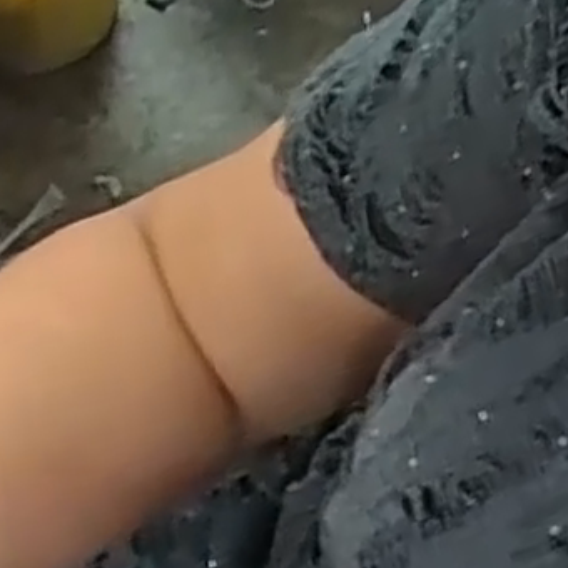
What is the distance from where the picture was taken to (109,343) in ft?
1.156

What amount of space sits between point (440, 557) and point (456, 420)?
30 millimetres

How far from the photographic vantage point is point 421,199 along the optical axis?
305 millimetres

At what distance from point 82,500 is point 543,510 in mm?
145

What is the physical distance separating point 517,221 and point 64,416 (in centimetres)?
13.8

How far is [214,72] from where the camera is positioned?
4.531ft

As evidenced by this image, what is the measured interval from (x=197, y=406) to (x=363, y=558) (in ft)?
0.304

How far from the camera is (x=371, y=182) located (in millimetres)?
317

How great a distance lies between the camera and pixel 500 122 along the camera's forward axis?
281 mm

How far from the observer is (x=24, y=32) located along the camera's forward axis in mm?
1295

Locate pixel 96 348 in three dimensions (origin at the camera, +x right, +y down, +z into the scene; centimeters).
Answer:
(-5.4, 1.8, 35.0)

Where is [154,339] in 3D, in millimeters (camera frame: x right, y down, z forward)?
(-38, 16, 358)

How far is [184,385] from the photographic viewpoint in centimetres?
36.7

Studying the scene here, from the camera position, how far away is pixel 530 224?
11.03 inches

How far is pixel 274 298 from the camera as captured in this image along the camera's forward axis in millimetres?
352

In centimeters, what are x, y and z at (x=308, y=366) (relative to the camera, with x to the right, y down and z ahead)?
(0.7, 2.5, 37.4)
